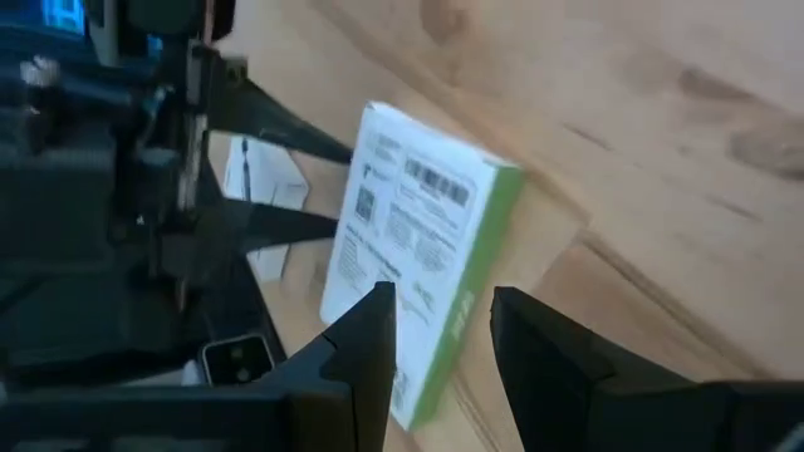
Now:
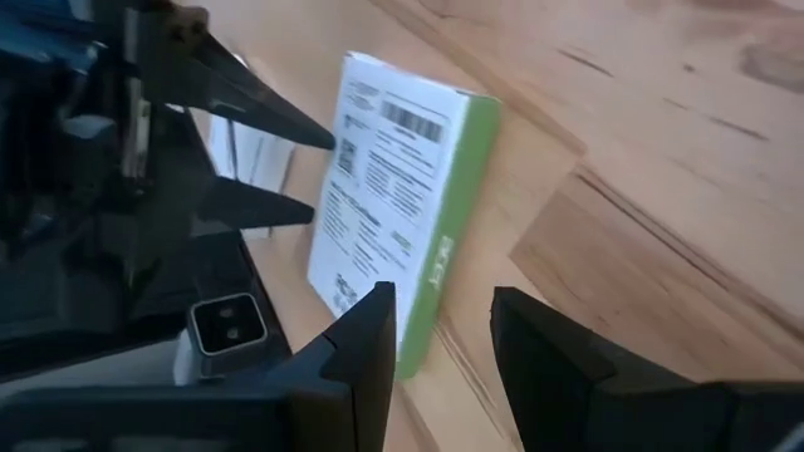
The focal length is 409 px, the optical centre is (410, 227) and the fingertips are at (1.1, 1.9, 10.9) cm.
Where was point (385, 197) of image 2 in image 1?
[407, 249]
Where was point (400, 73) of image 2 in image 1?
[424, 132]
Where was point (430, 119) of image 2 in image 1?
[456, 183]
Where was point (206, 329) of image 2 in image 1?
[218, 371]
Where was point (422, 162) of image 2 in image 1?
[446, 222]
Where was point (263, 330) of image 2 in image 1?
[271, 367]
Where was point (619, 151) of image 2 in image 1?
[621, 220]
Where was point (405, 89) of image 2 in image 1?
[430, 150]
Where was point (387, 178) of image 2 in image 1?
[409, 232]
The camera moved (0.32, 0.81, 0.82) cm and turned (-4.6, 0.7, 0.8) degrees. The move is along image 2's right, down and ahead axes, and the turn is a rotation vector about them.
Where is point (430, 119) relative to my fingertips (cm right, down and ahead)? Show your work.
Match in image 1: (456, 183)
Lens distortion: small
Without the rotation = (456, 183) rotated by (4.6, -0.7, -0.8) degrees = (451, 149)
Parallax in y = 149 - 119 = 30 px
Pixels from centre = 149 - 227 = -78 px
Depth = (focal length · move down - pixels from centre · move ahead) / parallax = (409 · 0.81 - (-78) · 0.82) / 30 = (331.29 - (-63.96)) / 30 = 395.25 / 30 = 13.2 cm
Right of the camera = (x - centre x) · depth / focal length = (430 - 410) · 13.2 / 409 = 0.6 cm
Down from the camera = (y - centre y) · depth / focal length = (119 - 227) · 13.2 / 409 = -3.5 cm
From the fingertips = (right, down, depth) - fingertips = (0.6, -3.5, 13.2) - (1.1, 1.9, 10.9) = (-0.5, -5.4, 2.3) cm
Is that point where the fingertips would close? no
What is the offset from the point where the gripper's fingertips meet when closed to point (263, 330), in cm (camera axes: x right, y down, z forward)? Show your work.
Match in image 1: (271, 367)
Lens distortion: small
Without the rotation = (271, 367) rotated by (4.6, -0.7, -0.8) degrees = (271, 334)
Parallax in x = 271 - 263 = 8 px, too small to triangulate
Estimated depth ≈ 28.4 cm
Right of the camera = (x - centre x) · depth / focal length = (263 - 410) · 28.4 / 409 = -10.2 cm
Down from the camera = (y - centre y) · depth / focal length = (330 - 227) · 28.4 / 409 = 7.2 cm
From the fingertips = (right, down, depth) - fingertips = (-10.2, 7.2, 28.4) - (1.1, 1.9, 10.9) = (-11.3, 5.3, 17.5) cm
Is that point where the fingertips would close? no
